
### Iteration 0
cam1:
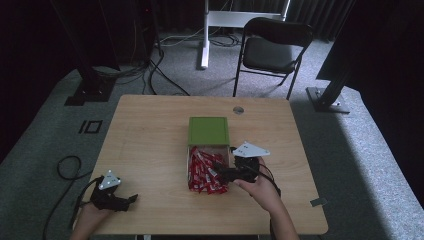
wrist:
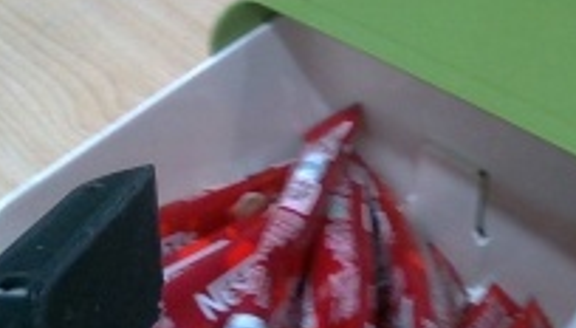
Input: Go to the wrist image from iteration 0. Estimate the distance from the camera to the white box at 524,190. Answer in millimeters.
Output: 196mm

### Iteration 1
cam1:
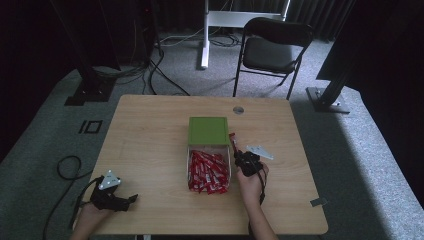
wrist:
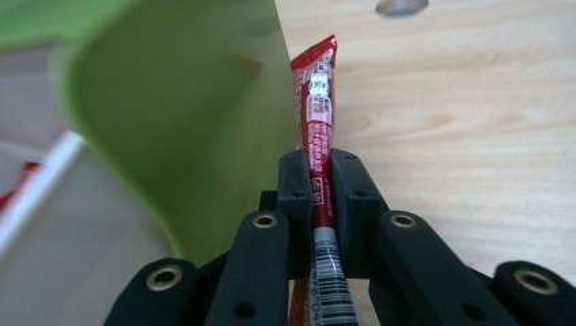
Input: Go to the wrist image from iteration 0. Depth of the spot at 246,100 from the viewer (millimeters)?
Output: 218mm
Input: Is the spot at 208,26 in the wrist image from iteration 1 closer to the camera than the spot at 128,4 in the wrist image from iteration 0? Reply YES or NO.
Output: YES
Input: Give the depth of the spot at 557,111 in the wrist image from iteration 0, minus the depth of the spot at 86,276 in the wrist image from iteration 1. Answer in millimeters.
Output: 94mm
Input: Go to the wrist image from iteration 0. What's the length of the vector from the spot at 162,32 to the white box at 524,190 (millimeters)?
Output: 295mm
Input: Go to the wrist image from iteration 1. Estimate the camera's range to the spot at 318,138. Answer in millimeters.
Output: 113mm
